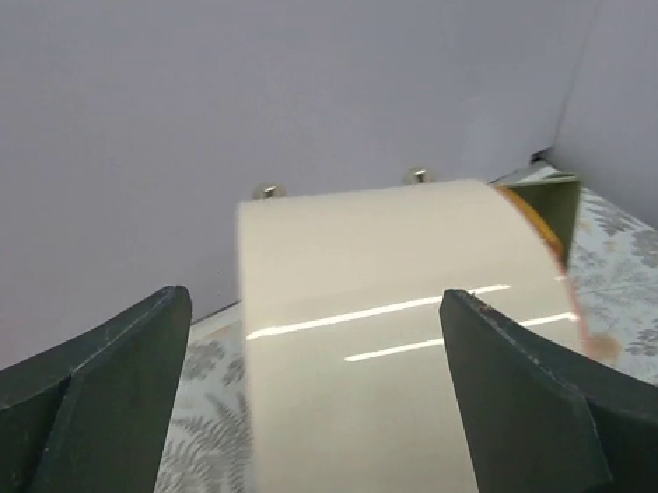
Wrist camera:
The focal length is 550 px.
Q: What's the distance between the point at x=108, y=184 and the point at x=622, y=67 (cm)?
A: Approximately 61.3 centimetres.
Q: How much distance separates the camera from the point at x=345, y=259 (cm)?
A: Approximately 29.0 centimetres.
Q: What depth would a depth sensor at the camera report for the point at x=108, y=184 (cm)?
A: Approximately 41.9 centimetres.
Q: In this image, which is closer: the point at x=552, y=221 or the point at x=315, y=77?
A: The point at x=552, y=221.
Q: Tell me the distance from the camera to the point at x=629, y=343. Answer in cm.
A: Approximately 54.3 centimetres.
Q: depth check: the point at x=651, y=303 vs the point at x=622, y=67, which is farther
A: The point at x=622, y=67.
Q: Distance from the point at x=345, y=259 to the point at x=315, y=77 (cm)?
A: Approximately 24.6 centimetres.
